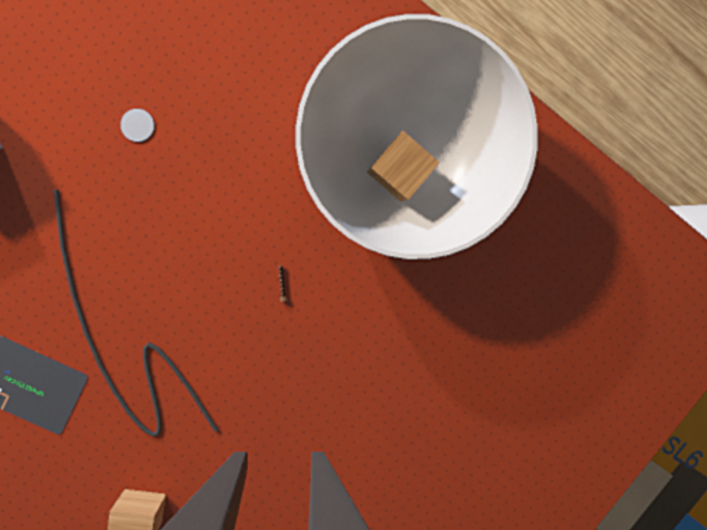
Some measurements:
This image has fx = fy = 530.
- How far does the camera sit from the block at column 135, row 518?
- 40.8 cm, roughly.
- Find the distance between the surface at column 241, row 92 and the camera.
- Close to 41.9 cm.
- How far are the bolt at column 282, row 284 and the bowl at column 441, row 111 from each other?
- Somewhere around 18.9 cm.
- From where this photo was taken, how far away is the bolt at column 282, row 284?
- 43.0 cm.
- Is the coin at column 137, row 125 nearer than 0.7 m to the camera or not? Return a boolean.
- true
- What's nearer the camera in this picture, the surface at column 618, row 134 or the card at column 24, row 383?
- The card at column 24, row 383, by the look of it.
